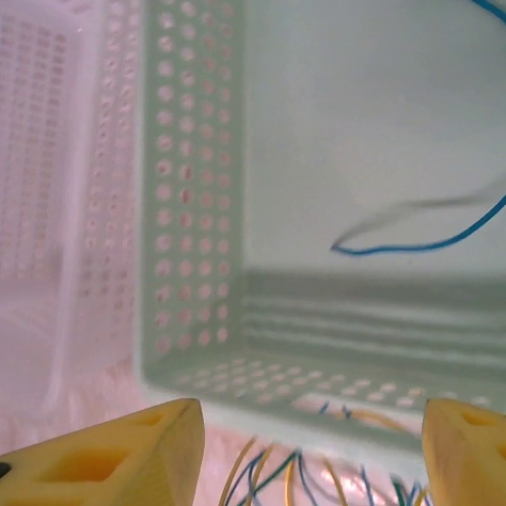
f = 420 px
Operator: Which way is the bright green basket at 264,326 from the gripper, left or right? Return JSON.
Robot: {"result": "left"}
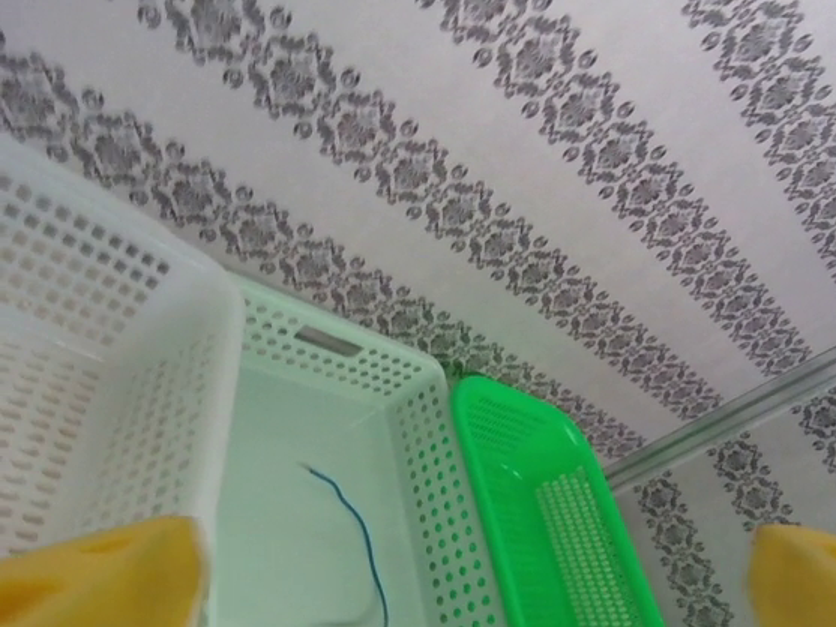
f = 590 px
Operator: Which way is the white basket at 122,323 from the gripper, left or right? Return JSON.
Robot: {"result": "left"}
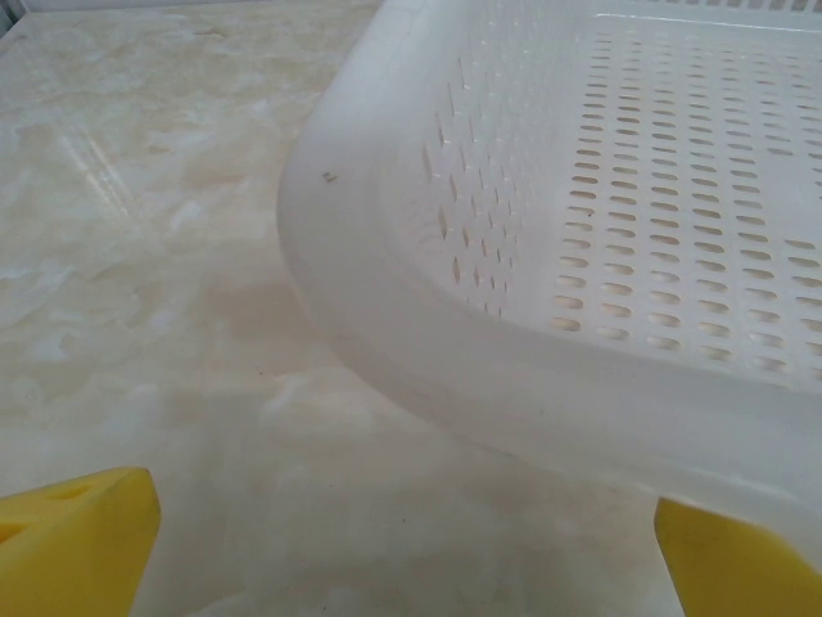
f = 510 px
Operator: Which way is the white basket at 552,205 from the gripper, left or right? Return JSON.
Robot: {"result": "right"}
